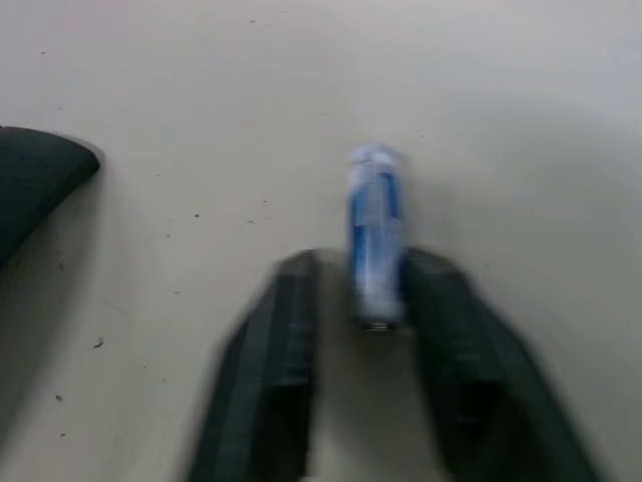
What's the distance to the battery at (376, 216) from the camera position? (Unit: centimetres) Roughly 9.9 cm.
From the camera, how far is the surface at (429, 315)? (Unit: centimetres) I'd say 7.4 cm.
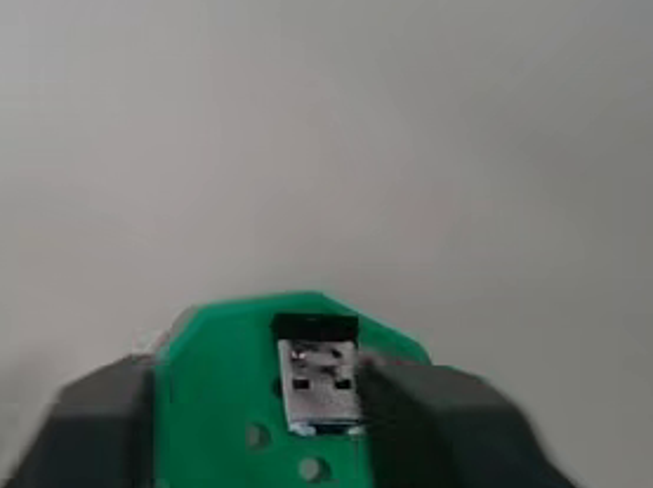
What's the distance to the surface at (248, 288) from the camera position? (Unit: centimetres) Roughly 15.7 cm.
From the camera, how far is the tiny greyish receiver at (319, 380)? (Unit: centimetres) I'd say 13.9 cm.
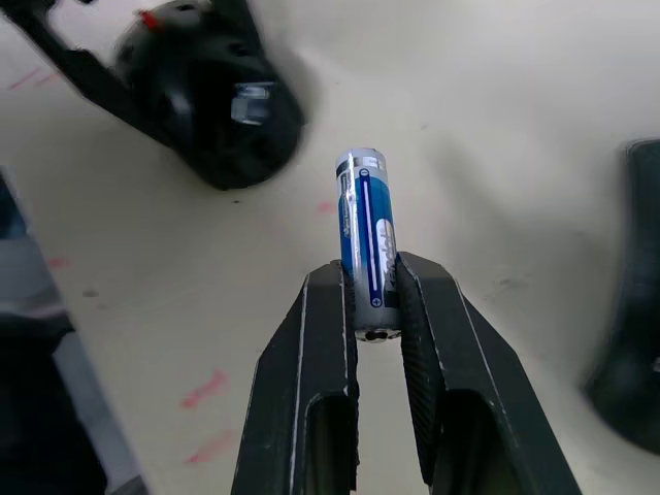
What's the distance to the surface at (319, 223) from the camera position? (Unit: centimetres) Roughly 17.7 cm.
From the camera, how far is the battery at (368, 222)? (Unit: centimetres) I'd say 9.8 cm.
